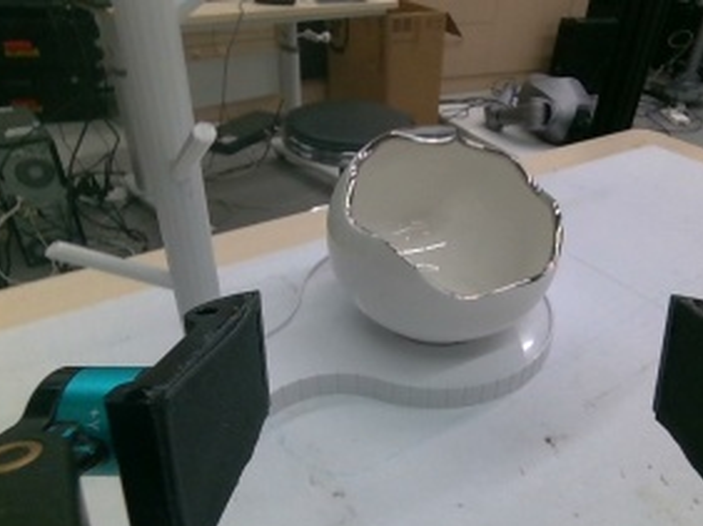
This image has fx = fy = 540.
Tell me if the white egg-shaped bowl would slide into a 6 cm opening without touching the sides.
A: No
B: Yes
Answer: A: No
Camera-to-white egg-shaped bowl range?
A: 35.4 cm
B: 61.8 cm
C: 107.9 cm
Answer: A: 35.4 cm
